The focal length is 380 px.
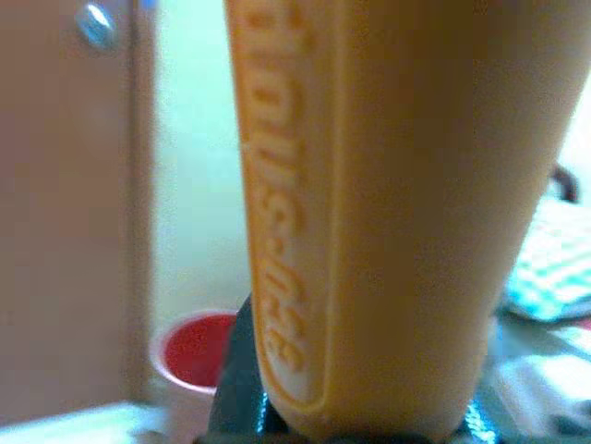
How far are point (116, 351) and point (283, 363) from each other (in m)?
0.976

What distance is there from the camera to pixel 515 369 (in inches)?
22.63

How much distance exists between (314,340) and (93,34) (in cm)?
73.1

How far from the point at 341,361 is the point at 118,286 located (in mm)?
887

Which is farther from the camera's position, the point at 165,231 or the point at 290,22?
the point at 165,231

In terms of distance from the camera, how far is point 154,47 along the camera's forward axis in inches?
26.51

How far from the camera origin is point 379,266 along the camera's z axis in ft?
0.170

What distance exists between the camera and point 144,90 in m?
0.694

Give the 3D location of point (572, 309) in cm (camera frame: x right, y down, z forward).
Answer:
(41.1, 13.0, 56.4)

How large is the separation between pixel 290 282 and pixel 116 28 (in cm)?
73.8

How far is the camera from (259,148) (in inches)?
2.22

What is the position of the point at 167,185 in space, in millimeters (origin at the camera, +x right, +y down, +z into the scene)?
(-284, -80, 791)

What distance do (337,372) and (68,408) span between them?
3.598ft

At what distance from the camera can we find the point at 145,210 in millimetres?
793

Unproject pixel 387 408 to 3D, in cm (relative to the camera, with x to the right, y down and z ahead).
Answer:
(1.4, 3.0, 6.1)

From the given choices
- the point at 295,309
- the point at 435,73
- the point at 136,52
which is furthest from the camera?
the point at 136,52

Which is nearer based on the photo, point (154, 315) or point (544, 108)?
point (544, 108)

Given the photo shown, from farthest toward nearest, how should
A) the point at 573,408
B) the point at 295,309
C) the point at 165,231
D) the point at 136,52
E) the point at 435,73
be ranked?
the point at 165,231
the point at 136,52
the point at 573,408
the point at 295,309
the point at 435,73

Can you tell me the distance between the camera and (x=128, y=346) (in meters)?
0.899

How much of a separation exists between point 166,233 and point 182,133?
0.739 ft

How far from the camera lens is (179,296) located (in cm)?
90.3

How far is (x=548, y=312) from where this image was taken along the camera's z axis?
1.829 feet

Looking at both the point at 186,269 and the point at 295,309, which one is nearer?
the point at 295,309
